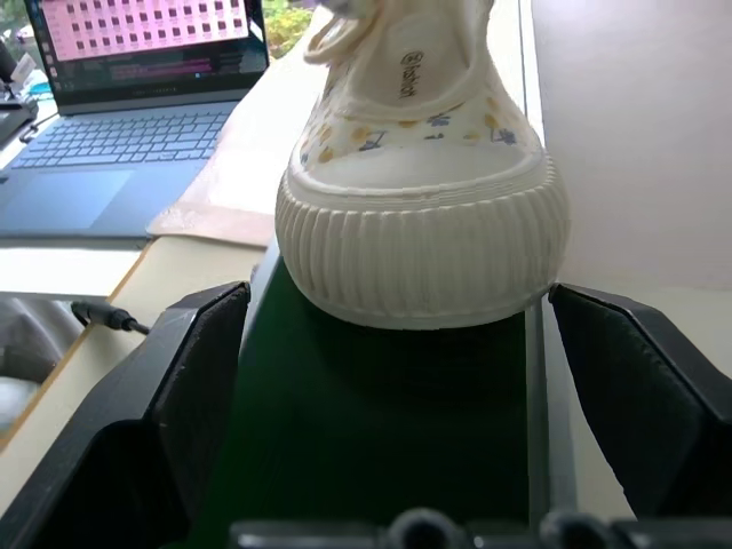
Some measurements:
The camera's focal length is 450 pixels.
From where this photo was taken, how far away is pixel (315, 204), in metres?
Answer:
0.105 metres
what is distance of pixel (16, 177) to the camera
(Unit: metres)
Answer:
0.560 metres
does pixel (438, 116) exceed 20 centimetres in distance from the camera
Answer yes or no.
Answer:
no
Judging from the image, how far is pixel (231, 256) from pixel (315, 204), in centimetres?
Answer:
16.4 centimetres
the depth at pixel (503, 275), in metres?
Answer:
0.099 metres
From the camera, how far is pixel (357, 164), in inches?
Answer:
4.2 inches
